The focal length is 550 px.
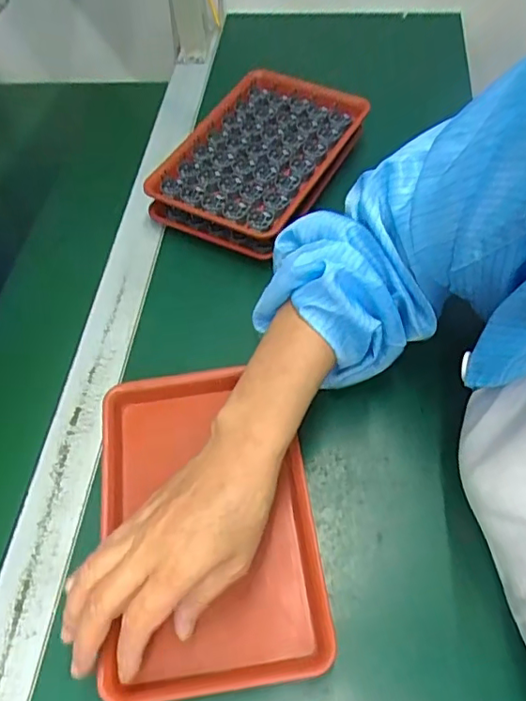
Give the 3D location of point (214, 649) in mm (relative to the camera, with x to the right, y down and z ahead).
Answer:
(-34, 209, 386)

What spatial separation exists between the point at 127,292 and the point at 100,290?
0.085 ft

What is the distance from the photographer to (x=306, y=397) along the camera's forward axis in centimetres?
38.3

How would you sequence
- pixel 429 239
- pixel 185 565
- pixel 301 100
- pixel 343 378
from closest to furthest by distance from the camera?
pixel 185 565 < pixel 429 239 < pixel 343 378 < pixel 301 100

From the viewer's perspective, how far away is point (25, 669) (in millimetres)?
383

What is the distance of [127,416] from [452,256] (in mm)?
296

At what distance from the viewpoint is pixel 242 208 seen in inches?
21.89

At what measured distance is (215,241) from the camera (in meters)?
0.566

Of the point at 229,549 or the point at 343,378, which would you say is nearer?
the point at 229,549

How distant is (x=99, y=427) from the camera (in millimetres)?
484

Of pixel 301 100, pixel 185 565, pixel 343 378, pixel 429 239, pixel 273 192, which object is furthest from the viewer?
pixel 301 100

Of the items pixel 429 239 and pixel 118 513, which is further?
pixel 118 513

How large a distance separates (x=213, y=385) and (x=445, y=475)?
20.7cm

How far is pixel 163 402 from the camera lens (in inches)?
19.13

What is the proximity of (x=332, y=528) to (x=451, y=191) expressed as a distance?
25.8cm

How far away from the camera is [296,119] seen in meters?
0.622

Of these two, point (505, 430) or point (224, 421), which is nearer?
point (505, 430)

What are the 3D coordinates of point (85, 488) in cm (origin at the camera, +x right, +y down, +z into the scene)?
(-14.5, 11.3, 45.5)

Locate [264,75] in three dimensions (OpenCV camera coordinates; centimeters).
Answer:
(0.2, -32.5, 65.5)

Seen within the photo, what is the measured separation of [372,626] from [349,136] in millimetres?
475

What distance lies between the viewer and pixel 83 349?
52.4cm

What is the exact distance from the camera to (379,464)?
450 millimetres

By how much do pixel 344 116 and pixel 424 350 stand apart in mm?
316
